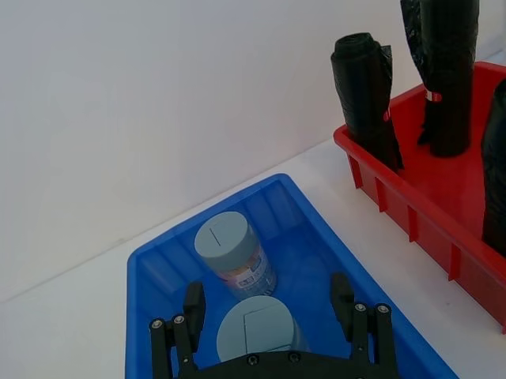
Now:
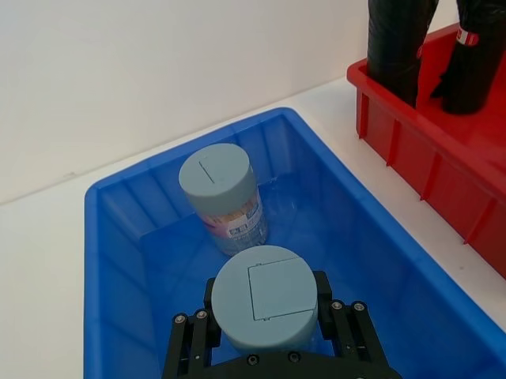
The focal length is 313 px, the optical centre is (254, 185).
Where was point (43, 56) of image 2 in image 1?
[95, 153]
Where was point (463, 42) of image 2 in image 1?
[430, 99]
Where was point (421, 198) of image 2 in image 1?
[410, 240]
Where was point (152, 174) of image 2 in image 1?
[178, 240]
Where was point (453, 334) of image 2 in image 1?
[411, 363]
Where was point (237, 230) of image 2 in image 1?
[245, 281]
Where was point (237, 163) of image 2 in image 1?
[237, 229]
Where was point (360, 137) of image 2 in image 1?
[357, 187]
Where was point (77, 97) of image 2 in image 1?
[121, 179]
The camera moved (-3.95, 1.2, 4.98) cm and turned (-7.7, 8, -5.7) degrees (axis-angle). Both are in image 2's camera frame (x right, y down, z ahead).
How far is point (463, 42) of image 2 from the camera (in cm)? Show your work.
Same point in image 1: (430, 99)
Lens distortion: small
With the camera's turn undone = (430, 99) rotated by (7.7, -8, 5.7) degrees = (392, 75)
Disparity in x = 392 − 463 = -71 px
Pixels from centre = 392 − 254 = 138 px
Depth = (focal length × move right − pixels from centre × move ahead) / disparity = (313 × (-3.95) − 138 × 4.98) / (-71) = (-1236.35 − 687.24) / (-71) = -1923.59 / (-71) = 27.1 cm
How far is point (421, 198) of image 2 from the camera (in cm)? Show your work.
Same point in image 1: (410, 240)
Lens distortion: small
With the camera's turn undone = (410, 240) rotated by (7.7, -8, 5.7) degrees = (353, 208)
Disparity in x = 353 − 421 = -68 px
Pixels from centre = 353 − 254 = 99 px
Depth = (focal length × move right − pixels from centre × move ahead) / disparity = (313 × (-3.95) − 99 × 4.98) / (-68) = (-1236.35 − 493.02) / (-68) = -1729.37 / (-68) = 25.4 cm
